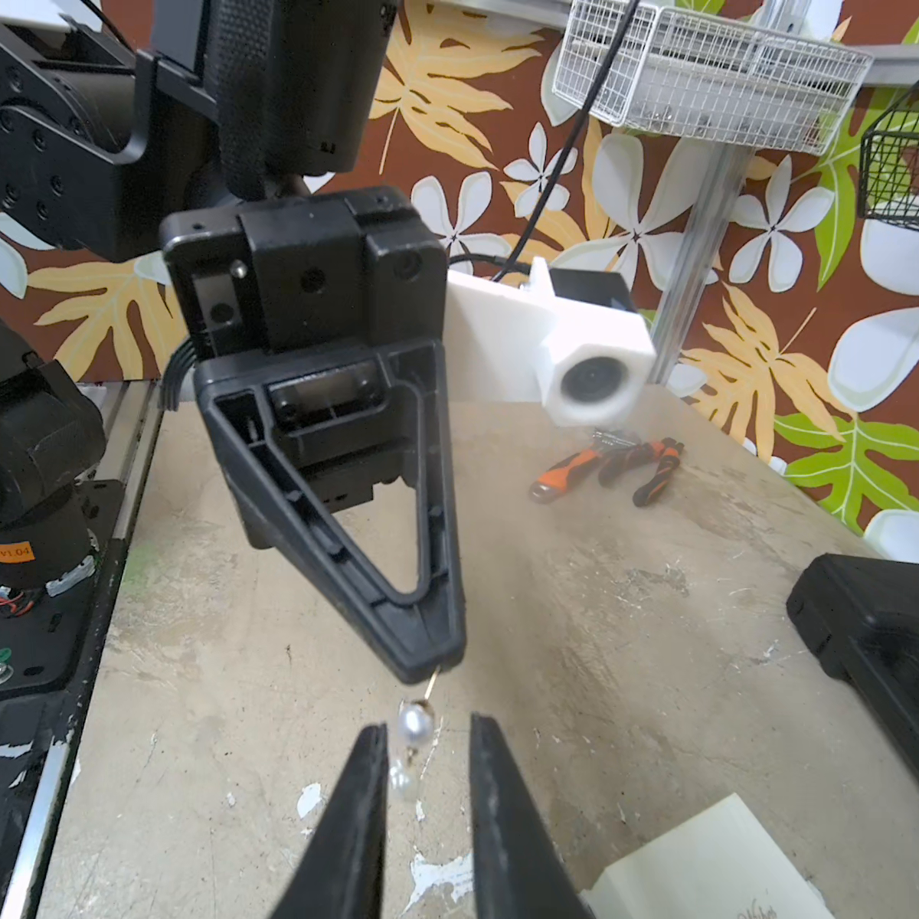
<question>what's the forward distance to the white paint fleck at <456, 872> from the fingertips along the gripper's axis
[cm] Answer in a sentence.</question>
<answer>Moving straight along its axis, the tool tip reaches the level of the white paint fleck at <456, 872> after 8.8 cm.</answer>
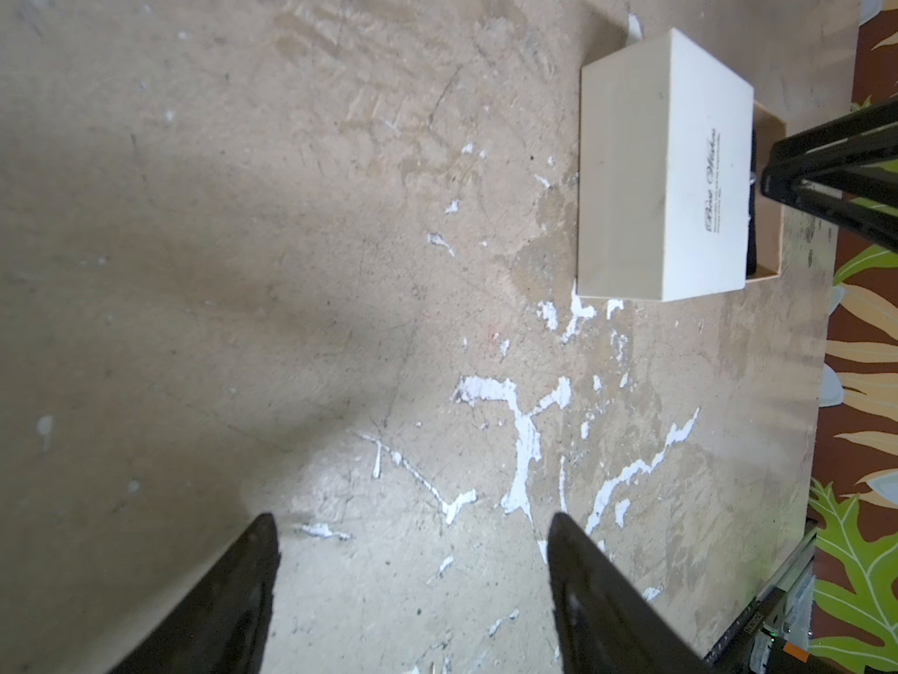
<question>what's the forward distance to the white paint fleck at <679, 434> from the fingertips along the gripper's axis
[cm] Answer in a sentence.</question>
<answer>Moving straight along its axis, the tool tip reaches the level of the white paint fleck at <679, 434> after 13.3 cm.</answer>
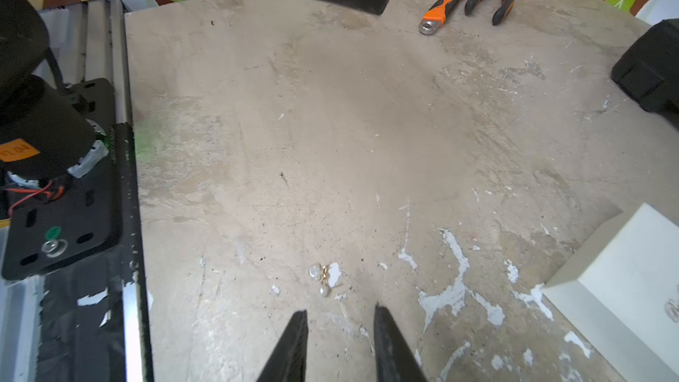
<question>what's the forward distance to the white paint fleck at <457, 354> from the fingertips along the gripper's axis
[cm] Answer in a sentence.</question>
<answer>Moving straight along its axis, the tool tip reaches the level of the white paint fleck at <457, 354> after 4.0 cm.</answer>
